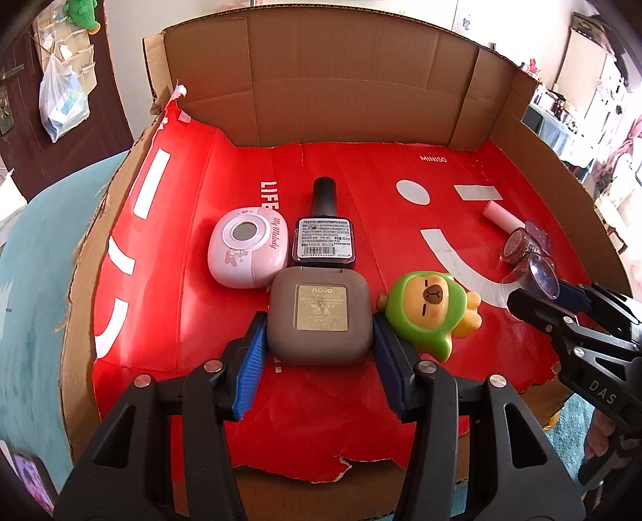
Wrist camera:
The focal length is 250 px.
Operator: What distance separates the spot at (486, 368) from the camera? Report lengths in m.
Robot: Somewhere near 0.115 m.
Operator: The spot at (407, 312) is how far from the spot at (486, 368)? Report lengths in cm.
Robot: Looks like 7.9 cm.
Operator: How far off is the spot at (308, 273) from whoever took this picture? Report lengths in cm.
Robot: Depth: 12.2 cm.
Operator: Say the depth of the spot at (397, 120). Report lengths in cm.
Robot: 21.5 cm from the camera.
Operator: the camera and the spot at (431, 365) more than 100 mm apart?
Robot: Nope.
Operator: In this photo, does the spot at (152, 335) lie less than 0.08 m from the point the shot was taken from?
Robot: Nope.
